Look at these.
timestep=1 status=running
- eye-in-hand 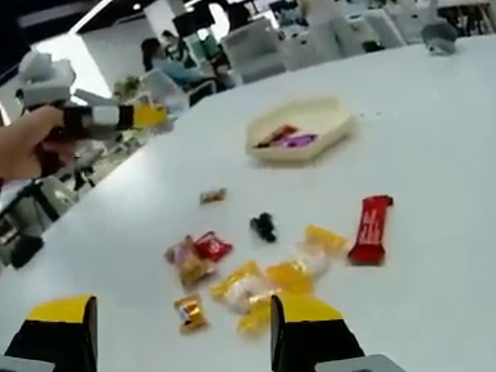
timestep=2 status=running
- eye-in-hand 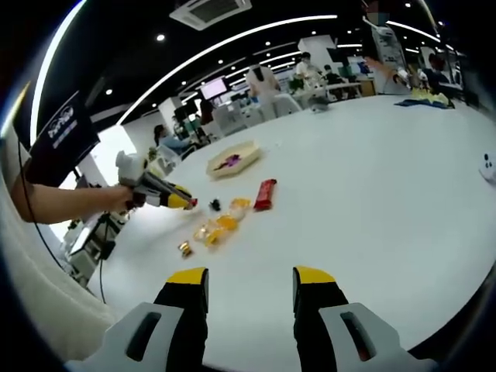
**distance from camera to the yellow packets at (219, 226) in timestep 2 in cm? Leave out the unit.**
28.3

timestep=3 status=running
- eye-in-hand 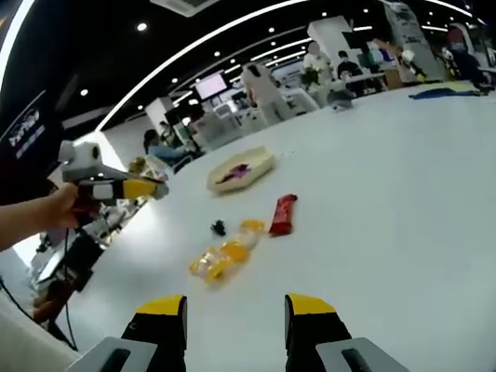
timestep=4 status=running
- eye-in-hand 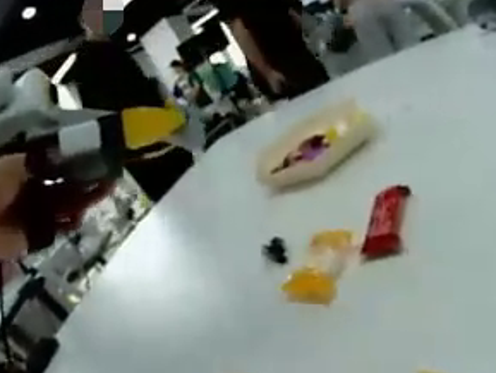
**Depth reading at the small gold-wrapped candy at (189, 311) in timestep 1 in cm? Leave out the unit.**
23.9

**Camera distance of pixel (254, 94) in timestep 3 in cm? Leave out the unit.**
227.6

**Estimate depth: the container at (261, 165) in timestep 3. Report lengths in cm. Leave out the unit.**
47.6

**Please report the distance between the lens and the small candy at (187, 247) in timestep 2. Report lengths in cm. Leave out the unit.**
27.9

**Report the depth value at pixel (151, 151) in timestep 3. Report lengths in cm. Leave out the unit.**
222.9

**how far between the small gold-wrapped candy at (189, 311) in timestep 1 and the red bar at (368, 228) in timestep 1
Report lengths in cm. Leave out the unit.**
18.5

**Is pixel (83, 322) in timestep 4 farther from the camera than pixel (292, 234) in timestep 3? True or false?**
True.

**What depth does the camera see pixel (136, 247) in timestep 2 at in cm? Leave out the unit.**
37.7

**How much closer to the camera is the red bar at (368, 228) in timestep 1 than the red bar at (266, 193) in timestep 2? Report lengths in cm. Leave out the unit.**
6.3

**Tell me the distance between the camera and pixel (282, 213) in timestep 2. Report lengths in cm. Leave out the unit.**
27.0

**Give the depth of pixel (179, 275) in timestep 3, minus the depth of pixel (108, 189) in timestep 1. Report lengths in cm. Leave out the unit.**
-36.5

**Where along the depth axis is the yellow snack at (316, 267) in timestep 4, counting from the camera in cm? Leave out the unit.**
28.8

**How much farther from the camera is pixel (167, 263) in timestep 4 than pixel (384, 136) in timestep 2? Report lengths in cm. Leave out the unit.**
23.7

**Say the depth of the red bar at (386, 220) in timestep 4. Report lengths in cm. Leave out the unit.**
28.5

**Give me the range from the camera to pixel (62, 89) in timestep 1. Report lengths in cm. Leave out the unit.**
25.5

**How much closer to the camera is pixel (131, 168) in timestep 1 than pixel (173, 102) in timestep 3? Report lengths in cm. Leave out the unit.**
456.0

